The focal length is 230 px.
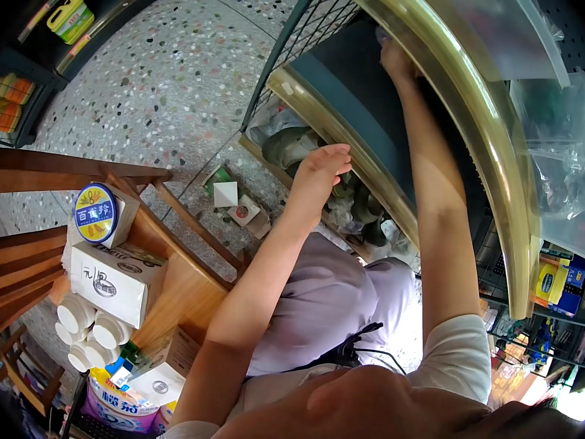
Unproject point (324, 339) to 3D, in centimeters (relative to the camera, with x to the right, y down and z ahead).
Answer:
(5.2, 19.9, 33.3)

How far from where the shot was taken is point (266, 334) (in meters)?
0.37

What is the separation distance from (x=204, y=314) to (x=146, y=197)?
51.3 centimetres

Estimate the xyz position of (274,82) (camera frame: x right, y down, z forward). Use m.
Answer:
(-0.028, -0.203, 0.287)

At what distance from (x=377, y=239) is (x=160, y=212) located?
27.21 inches

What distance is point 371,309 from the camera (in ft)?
1.08

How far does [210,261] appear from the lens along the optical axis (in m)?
0.73

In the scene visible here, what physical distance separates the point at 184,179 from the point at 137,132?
25.4cm

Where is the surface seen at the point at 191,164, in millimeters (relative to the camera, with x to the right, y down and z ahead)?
(-327, -176, 660)

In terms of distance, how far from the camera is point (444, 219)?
0.24m

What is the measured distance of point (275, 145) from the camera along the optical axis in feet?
1.62

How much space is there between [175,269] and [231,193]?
0.32 m

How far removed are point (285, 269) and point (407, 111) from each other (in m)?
0.30

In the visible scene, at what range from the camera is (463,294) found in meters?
0.18

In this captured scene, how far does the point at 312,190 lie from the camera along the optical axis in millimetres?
263

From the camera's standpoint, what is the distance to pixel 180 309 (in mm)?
315

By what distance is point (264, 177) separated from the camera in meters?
0.72
